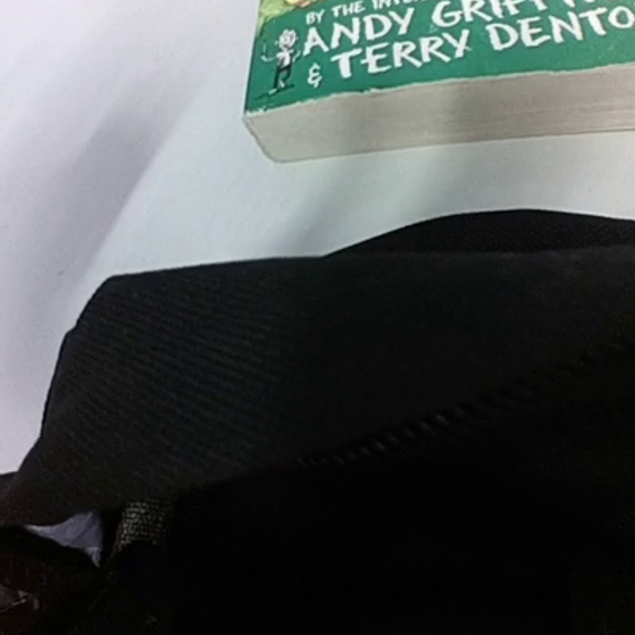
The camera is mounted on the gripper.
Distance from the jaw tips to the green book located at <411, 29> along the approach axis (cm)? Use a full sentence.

Looking down the gripper's axis, the fingertips are behind the green book located at <411, 29> by 8.1 centimeters.

